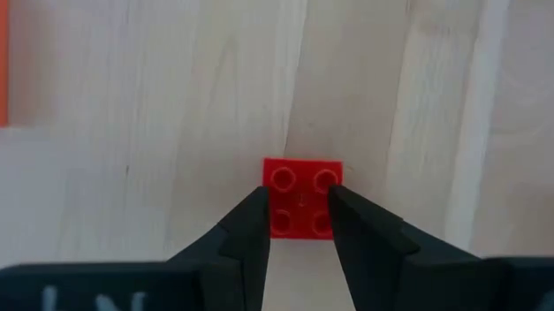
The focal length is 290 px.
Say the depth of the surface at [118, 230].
12.5 cm
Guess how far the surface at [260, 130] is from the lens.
12.7 cm
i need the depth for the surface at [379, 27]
12.8 cm
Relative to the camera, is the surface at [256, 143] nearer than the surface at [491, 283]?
no
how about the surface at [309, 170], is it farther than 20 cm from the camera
no
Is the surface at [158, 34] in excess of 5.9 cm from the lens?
yes
